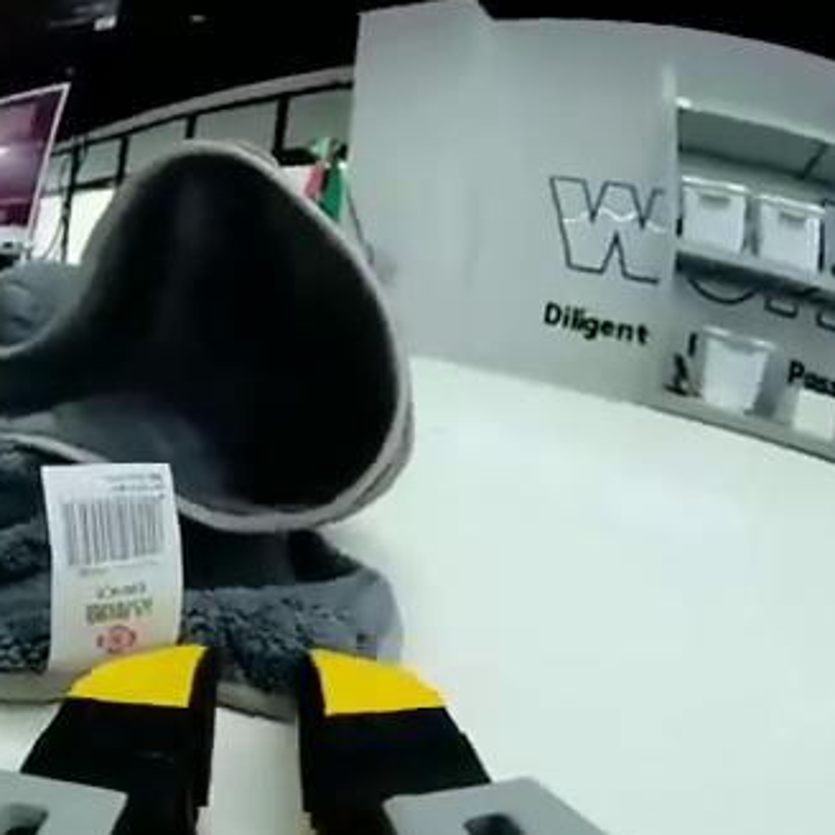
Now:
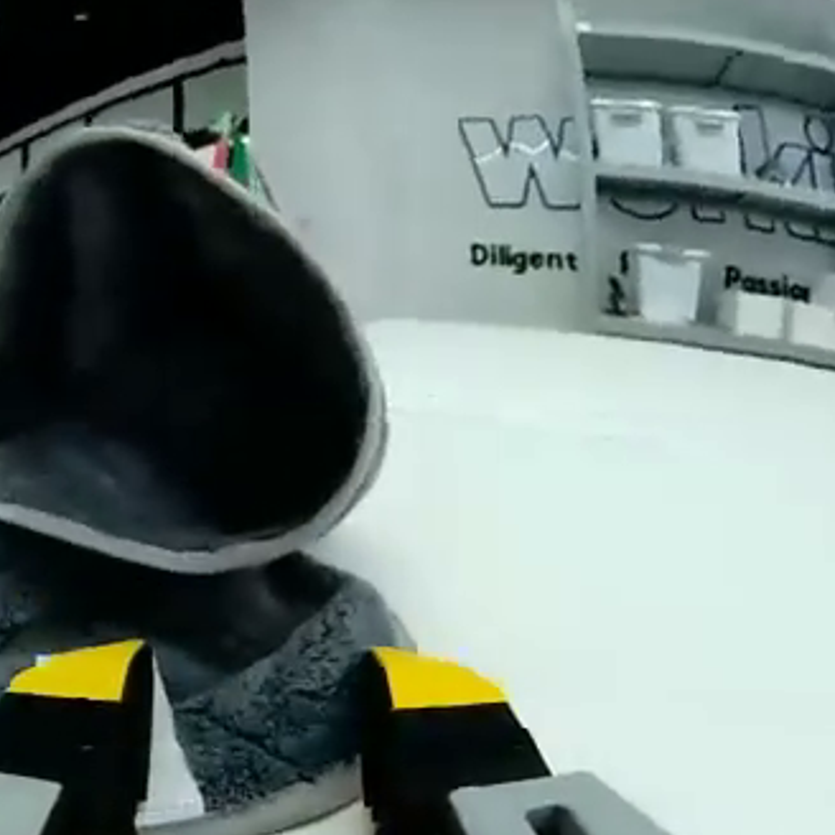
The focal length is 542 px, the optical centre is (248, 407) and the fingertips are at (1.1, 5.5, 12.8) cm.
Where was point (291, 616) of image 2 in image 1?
[299, 583]
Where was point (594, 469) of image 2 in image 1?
[613, 518]
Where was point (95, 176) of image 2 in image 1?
[199, 185]
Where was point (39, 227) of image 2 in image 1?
[144, 220]
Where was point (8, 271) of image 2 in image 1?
[111, 253]
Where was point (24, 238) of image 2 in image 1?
[129, 227]
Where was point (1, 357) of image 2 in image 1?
[89, 327]
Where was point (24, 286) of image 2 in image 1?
[121, 269]
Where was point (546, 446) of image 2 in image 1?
[573, 492]
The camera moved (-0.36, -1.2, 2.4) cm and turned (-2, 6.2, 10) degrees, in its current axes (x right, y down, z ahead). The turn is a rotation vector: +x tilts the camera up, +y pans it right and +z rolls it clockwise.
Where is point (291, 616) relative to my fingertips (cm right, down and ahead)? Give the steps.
In image 1: (299, 583)
Lens distortion: too large to triangulate
Depth: about 13.1 cm
Right of the camera: about 1.1 cm
Down from the camera: about 5.4 cm
Offset = (right, down, depth) - fingertips = (1.1, 5.4, 13.1) - (1.1, 5.5, 12.8) = (0.0, -0.1, 0.3) cm
Between the fingers? yes
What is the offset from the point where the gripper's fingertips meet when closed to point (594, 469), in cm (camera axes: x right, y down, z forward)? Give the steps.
In image 1: (613, 518)
Lens distortion: too large to triangulate
Depth: about 24.2 cm
Right of the camera: about 18.3 cm
Down from the camera: about 3.3 cm
Offset = (right, down, depth) - fingertips = (18.3, 3.3, 24.2) - (1.1, 5.5, 12.8) = (17.2, -2.2, 11.4) cm
Between the fingers? no
